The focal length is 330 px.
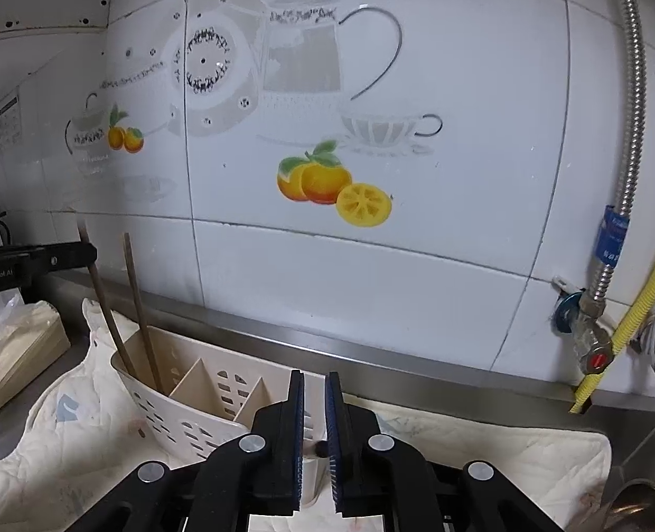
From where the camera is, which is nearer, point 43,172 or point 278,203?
point 278,203

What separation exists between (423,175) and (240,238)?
0.588 ft

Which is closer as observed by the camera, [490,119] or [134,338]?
[490,119]

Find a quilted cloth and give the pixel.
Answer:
(47, 469)

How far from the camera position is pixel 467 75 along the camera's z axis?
0.194 meters

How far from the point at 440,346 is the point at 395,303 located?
0.215 feet

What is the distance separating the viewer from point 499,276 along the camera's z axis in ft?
0.827

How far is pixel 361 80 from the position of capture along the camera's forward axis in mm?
219

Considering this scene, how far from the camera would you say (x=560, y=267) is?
23.0 centimetres

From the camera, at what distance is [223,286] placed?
13.50 inches

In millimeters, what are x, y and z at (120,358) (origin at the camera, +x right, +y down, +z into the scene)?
(-184, 79, 237)

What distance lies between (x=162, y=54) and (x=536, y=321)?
0.440m

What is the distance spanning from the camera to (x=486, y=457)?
280 millimetres

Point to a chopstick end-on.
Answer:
(321, 449)

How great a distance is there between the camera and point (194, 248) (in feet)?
1.090

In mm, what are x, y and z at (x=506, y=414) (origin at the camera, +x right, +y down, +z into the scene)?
(190, 149, 277)

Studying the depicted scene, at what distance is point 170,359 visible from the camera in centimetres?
28.0

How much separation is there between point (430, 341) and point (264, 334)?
16.9cm

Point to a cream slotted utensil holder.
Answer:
(205,406)

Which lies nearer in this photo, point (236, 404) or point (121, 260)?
point (236, 404)
